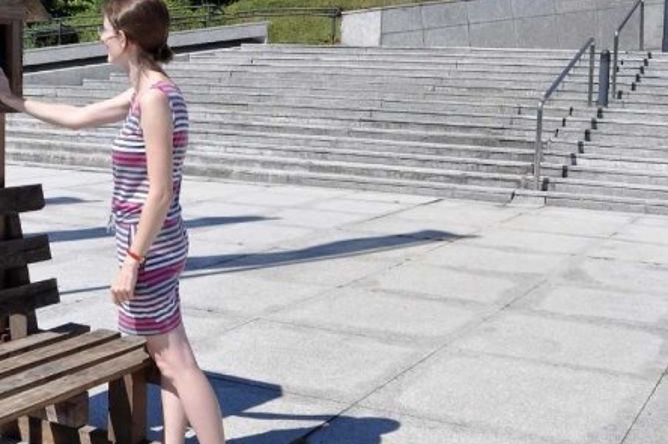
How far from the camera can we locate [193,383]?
3971 mm

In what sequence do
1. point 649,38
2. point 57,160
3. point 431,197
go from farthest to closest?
point 649,38 → point 57,160 → point 431,197

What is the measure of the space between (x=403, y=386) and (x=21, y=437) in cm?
197

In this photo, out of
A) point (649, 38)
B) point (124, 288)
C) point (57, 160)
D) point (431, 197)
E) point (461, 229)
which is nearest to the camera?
point (124, 288)

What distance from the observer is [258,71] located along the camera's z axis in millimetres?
21091

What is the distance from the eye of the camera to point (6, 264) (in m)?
4.42

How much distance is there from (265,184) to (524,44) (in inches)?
566

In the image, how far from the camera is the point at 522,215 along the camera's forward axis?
38.8 feet

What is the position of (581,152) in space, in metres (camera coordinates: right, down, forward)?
(3.38, -0.95, 14.22)

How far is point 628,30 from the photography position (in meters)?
27.8

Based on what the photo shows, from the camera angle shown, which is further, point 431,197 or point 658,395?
point 431,197

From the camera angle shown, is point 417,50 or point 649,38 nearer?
point 417,50

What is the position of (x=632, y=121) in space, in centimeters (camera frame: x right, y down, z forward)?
(440, -149, 1533)

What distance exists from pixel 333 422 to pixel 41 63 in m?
20.0

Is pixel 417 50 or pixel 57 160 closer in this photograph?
pixel 57 160

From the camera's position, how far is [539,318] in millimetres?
7076

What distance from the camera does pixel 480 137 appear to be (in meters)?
14.9

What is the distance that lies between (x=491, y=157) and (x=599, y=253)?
5038 millimetres

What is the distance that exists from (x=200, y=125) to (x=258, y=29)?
10.3m

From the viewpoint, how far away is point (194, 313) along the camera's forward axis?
6.95m

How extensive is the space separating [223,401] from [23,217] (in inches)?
239

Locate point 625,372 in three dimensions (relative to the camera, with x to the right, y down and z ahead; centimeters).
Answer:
(163, 84, 587)

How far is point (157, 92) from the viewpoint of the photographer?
3.66 metres
